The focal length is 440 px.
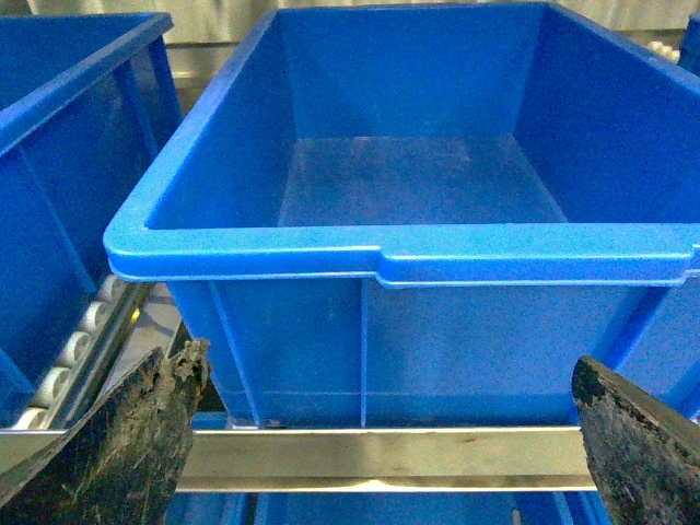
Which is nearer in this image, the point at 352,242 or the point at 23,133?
the point at 352,242

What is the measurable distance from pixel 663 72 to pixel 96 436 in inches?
15.72

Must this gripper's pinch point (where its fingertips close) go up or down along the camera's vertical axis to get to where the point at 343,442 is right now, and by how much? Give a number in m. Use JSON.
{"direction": "down", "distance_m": 0.083}

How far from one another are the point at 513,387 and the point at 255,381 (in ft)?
0.486

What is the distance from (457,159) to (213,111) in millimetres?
384

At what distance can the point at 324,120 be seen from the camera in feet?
2.016

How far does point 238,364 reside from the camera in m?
0.229

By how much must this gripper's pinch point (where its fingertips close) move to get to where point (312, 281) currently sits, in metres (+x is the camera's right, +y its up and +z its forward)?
(-0.024, 0.016, 0.087)

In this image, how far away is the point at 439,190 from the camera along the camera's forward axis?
1.727 ft

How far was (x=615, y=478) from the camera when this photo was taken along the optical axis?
0.082m

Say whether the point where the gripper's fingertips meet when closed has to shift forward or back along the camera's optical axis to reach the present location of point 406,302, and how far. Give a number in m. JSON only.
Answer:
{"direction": "forward", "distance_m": 0.095}

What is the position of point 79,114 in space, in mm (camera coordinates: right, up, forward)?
(-224, 126, 358)

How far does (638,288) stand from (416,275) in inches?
4.06

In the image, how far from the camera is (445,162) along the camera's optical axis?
1.884ft

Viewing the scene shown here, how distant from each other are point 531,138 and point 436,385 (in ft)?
1.396

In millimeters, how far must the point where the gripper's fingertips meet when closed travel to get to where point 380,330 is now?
112

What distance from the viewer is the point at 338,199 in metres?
0.516

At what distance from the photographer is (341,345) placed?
0.224 meters

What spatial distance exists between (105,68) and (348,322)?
34.5 cm

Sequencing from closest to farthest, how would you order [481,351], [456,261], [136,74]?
[456,261] → [481,351] → [136,74]

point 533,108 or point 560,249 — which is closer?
point 560,249

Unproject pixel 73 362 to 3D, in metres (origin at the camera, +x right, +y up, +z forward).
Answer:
(-0.224, -0.078, 0.351)

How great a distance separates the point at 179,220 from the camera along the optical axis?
21.7 centimetres

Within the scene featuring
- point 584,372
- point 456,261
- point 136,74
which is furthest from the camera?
point 136,74

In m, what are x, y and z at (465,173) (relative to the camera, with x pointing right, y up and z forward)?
(0.148, 0.119, 0.554)

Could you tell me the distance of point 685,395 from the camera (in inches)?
9.77

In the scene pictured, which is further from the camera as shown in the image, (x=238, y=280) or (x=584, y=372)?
(x=238, y=280)
